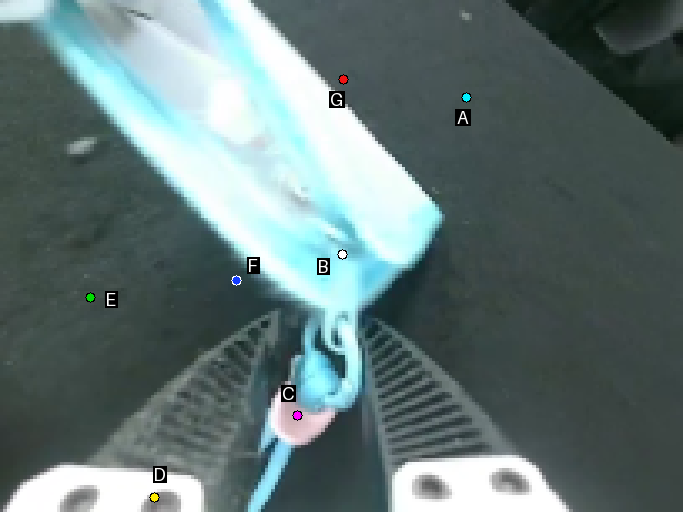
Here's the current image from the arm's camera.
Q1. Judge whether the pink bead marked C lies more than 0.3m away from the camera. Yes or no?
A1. no

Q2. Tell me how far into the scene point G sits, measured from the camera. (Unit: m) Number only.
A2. 0.321

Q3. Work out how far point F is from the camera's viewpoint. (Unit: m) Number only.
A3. 0.244

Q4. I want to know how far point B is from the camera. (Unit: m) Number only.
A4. 0.137

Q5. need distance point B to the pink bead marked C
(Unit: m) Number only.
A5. 0.044

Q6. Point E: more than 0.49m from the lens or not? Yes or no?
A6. no

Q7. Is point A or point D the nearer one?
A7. point D

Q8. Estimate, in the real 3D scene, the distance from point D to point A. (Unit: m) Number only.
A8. 0.325

